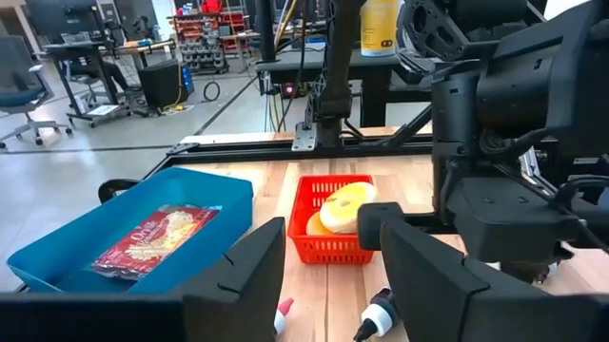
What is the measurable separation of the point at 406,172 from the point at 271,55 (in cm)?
66.9

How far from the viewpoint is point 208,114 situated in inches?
153.83

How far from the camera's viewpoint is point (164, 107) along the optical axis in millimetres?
4240

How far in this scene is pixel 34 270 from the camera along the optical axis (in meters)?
0.37

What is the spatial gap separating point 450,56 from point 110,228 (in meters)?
0.49

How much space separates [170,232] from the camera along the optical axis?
454mm

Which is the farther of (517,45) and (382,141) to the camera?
(382,141)

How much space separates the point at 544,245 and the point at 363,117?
2.916 ft

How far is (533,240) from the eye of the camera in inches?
7.04

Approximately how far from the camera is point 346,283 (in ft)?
1.22

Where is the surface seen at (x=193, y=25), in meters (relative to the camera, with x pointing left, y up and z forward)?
(1.863, 2.442, 5.023)

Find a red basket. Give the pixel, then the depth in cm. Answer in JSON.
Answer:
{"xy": [328, 244], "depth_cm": 37.5}

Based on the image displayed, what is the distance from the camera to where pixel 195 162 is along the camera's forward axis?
0.71 meters

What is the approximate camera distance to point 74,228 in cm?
41.4

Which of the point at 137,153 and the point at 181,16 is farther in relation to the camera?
the point at 181,16

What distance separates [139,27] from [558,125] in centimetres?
562.4

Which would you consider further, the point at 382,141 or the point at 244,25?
the point at 244,25

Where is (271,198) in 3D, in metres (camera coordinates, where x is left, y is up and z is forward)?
(0.064, -0.044, 0.559)
